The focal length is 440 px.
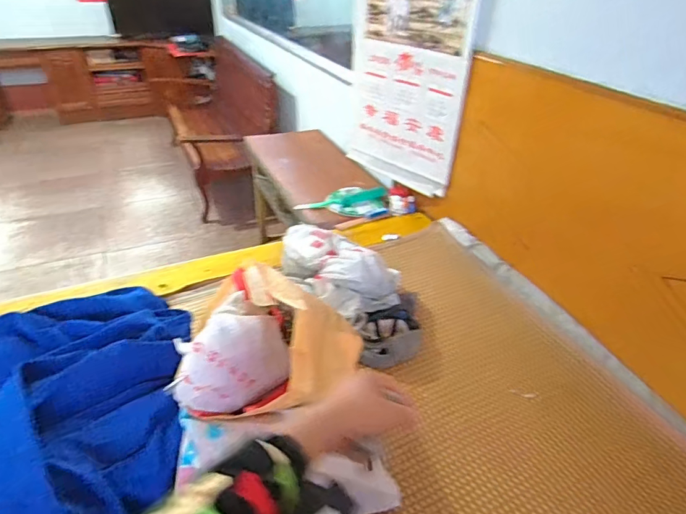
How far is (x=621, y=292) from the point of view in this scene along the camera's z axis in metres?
0.953

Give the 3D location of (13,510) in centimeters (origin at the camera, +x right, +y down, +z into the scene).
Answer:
(-44.5, 34.3, 58.9)

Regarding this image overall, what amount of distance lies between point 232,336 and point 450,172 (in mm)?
951

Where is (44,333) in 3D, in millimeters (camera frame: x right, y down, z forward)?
(-602, 154, 880)

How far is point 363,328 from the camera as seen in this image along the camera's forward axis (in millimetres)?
1065

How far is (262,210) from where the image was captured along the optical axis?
2.280 m

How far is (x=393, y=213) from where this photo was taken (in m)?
1.575

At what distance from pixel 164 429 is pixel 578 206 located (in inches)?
38.97

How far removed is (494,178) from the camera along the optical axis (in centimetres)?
124.5

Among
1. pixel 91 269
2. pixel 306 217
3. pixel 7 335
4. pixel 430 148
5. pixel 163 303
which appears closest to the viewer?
pixel 7 335

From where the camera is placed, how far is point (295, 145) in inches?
82.53

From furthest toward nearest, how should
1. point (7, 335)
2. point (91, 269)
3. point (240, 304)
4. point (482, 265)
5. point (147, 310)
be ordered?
point (91, 269)
point (482, 265)
point (147, 310)
point (7, 335)
point (240, 304)

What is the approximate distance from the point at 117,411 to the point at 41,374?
6.36 inches

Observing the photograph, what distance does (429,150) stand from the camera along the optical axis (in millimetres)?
1411

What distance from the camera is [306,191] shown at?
1.893 meters

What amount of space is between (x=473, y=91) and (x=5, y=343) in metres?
1.250

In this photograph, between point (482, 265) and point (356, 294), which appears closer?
point (356, 294)

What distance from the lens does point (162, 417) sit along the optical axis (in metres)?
0.776

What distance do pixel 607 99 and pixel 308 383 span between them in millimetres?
794

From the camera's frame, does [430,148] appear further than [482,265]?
Yes

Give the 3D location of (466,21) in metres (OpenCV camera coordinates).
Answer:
(0.339, -0.646, 1.198)

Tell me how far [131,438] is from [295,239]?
0.652 m

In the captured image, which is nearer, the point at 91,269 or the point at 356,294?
the point at 356,294
